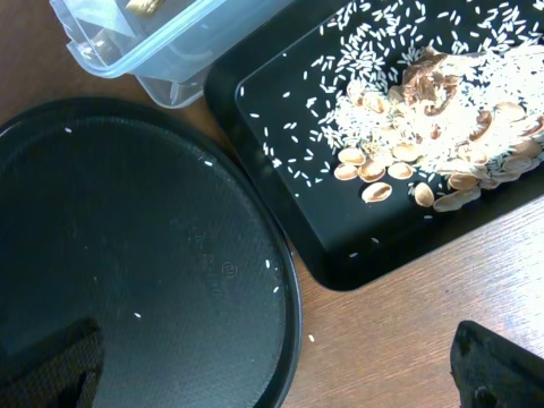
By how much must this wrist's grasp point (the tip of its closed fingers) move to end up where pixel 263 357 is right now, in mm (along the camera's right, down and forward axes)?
(-8, 101, 231)

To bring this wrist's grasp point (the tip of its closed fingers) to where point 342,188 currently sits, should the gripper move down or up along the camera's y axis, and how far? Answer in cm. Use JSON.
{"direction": "up", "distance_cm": 4.7}

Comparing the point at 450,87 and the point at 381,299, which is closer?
the point at 450,87

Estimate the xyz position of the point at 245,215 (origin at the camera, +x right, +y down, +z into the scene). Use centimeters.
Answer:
(-2.2, 1.0, 30.7)

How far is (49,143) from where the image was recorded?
0.34 m

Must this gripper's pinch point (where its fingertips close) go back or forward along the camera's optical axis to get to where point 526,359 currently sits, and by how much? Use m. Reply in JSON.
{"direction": "back", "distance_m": 0.025}

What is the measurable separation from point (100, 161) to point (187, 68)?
0.12m

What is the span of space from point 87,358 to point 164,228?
244mm

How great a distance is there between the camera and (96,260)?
1.145 feet

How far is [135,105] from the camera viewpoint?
0.973ft

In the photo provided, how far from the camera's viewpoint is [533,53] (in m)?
0.24

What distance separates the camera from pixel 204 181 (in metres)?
0.31

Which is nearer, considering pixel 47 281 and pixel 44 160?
pixel 44 160

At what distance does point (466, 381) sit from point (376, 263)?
197 mm

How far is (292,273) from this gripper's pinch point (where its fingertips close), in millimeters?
196

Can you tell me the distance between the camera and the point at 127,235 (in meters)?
0.34

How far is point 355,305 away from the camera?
30.4 centimetres

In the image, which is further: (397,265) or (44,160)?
(44,160)

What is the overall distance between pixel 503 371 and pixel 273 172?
0.773ft

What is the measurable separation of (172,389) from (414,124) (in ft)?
1.05

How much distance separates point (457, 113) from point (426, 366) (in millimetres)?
202

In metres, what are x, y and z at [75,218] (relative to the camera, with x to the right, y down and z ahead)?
(-0.185, 0.013, 0.346)

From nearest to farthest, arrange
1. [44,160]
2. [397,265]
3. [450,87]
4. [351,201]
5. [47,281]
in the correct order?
[450,87] < [397,265] < [351,201] < [44,160] < [47,281]

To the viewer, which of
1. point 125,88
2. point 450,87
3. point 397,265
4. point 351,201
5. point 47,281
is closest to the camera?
point 450,87

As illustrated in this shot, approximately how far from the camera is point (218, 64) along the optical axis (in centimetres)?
26.8

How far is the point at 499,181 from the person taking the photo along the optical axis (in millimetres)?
258

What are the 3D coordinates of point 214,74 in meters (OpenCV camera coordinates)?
(-0.043, -0.097, 0.273)
